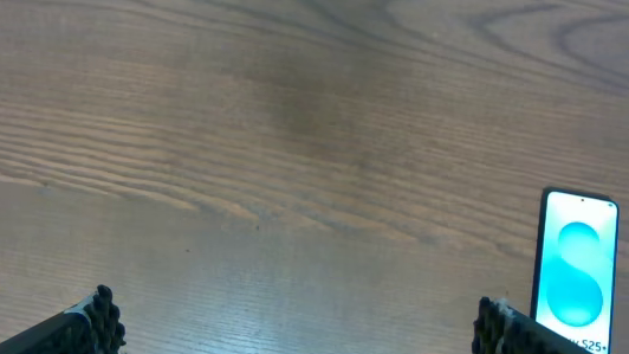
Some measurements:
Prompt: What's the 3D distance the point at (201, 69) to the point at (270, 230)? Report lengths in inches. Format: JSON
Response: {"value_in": 7.2}

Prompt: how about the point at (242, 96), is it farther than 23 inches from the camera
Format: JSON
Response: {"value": false}

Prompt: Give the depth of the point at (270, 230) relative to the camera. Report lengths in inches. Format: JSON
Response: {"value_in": 14.9}

